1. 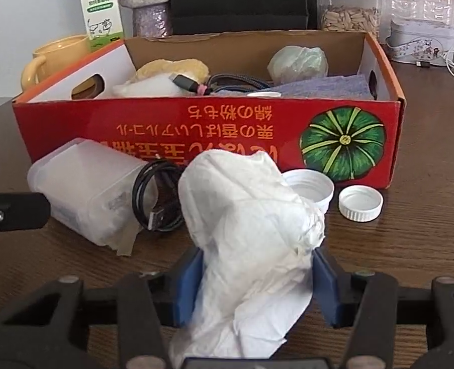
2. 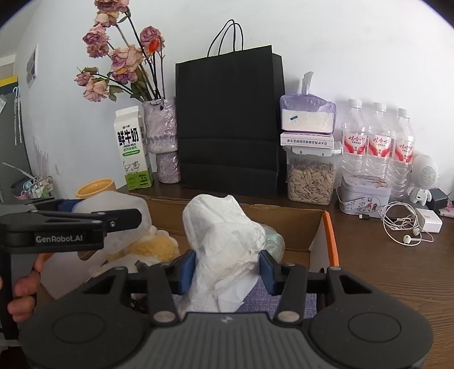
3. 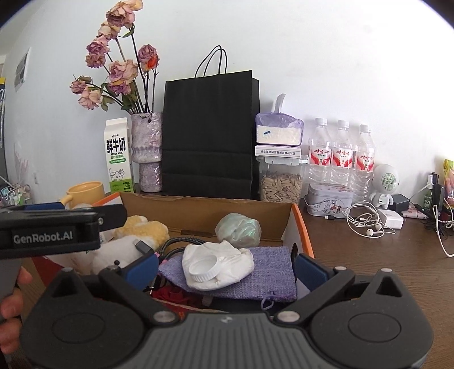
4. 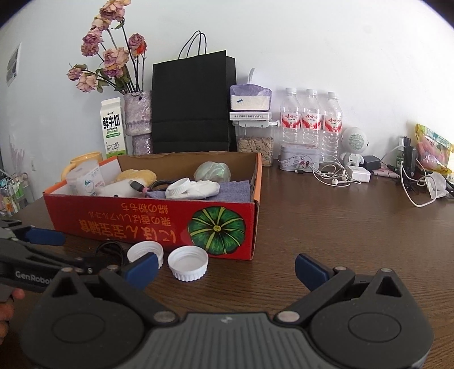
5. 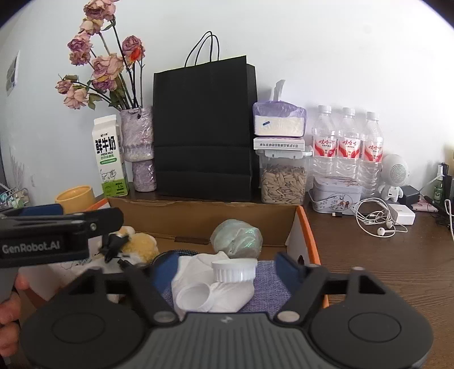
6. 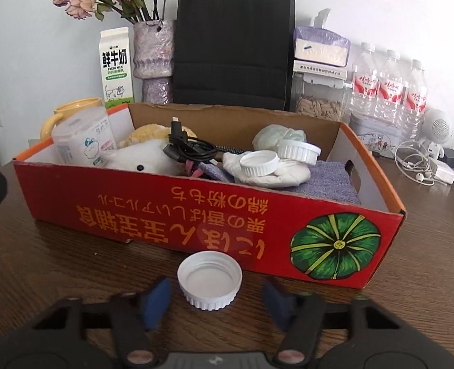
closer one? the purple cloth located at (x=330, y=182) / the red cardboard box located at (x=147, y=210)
red cardboard box

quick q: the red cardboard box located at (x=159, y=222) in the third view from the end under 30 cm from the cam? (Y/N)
Y

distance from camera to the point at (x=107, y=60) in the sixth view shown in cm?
50.5

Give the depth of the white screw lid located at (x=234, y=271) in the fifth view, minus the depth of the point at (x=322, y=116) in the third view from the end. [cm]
-35.2

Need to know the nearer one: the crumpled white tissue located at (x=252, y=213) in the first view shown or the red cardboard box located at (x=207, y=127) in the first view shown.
crumpled white tissue

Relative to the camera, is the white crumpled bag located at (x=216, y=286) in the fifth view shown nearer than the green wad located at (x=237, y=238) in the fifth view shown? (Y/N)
Y

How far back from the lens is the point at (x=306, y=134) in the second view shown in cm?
33.9

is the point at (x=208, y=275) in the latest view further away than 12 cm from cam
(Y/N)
Y

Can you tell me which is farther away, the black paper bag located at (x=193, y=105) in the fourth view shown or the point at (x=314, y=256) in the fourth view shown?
black paper bag located at (x=193, y=105) in the fourth view shown

